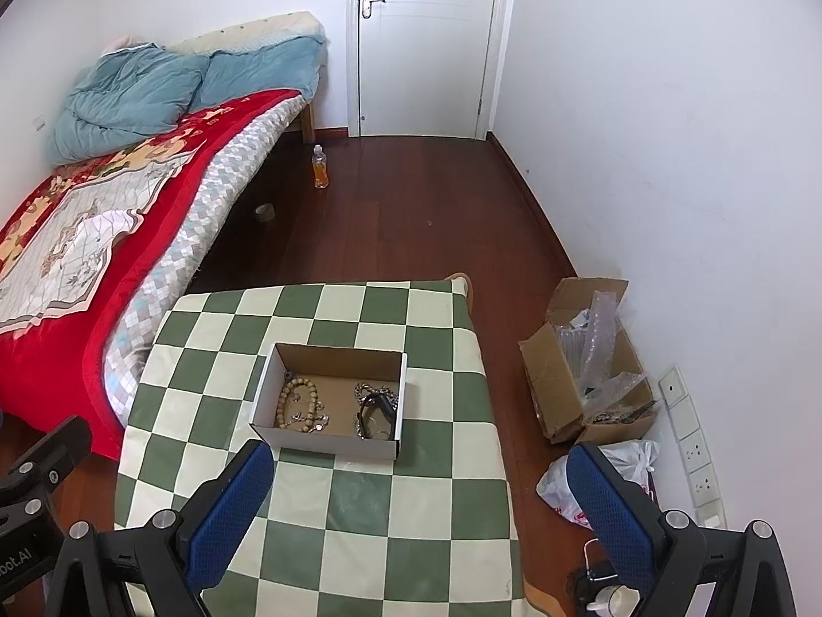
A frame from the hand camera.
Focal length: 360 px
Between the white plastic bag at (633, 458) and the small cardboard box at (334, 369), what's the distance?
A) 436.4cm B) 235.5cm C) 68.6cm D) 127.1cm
C
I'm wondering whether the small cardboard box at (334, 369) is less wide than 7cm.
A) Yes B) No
B
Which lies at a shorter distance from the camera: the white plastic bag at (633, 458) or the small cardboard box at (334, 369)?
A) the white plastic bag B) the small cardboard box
B
